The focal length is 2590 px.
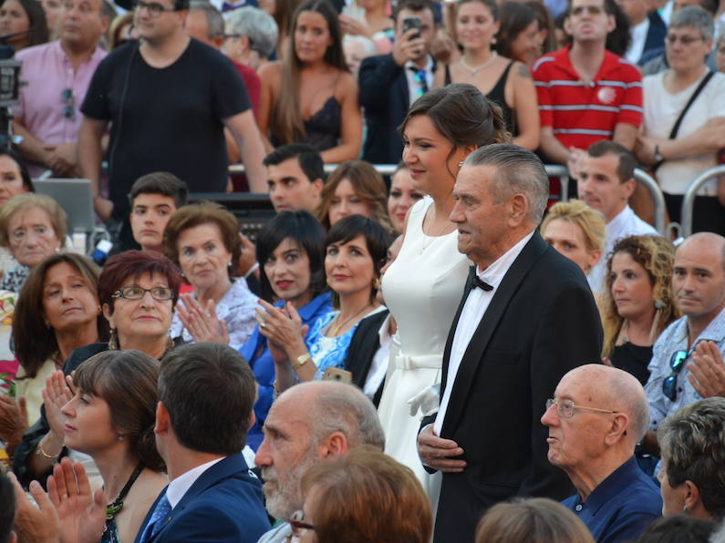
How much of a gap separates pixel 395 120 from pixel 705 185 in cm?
226

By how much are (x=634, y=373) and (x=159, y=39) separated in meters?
5.55

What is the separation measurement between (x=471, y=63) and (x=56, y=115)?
11.5 ft

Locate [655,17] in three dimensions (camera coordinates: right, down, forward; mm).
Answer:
(2561, -2222, 22607)

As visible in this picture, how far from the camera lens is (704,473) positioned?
25.5 feet

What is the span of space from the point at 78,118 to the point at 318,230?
5.70 meters

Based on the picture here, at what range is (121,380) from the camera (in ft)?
29.4

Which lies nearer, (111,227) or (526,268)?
(526,268)

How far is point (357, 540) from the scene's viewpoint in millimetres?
6074

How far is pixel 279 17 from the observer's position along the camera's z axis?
21490mm

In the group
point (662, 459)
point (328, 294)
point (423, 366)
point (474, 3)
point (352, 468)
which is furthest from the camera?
point (474, 3)

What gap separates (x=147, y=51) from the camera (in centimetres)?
1710

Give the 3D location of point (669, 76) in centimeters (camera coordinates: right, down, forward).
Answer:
(215, -137, 1811)

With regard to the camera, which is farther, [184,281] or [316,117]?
[316,117]

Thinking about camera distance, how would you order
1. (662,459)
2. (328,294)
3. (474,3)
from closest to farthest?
(662,459) → (328,294) → (474,3)

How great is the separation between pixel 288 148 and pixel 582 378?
8.16 meters

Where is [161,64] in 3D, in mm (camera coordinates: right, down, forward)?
(-1314, -1359, 16947)

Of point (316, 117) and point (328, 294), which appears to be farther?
point (316, 117)

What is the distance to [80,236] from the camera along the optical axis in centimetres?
1653

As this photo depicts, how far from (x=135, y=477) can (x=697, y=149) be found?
30.0 ft

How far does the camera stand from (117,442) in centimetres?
891

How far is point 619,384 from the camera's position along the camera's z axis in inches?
315

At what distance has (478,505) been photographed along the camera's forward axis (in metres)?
8.30
